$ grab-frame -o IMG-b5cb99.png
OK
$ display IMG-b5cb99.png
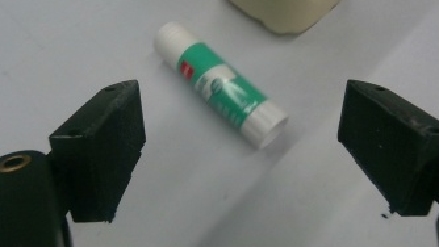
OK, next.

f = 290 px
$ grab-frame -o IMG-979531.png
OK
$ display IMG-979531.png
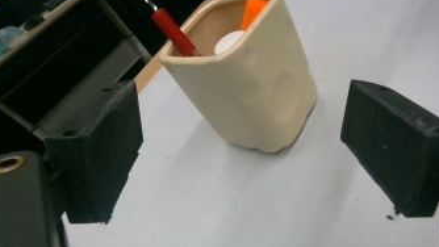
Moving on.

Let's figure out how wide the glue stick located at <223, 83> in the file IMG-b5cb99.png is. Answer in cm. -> Approximately 2.4 centimetres.
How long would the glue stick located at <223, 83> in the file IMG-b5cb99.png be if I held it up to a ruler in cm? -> Approximately 10.0 centimetres.
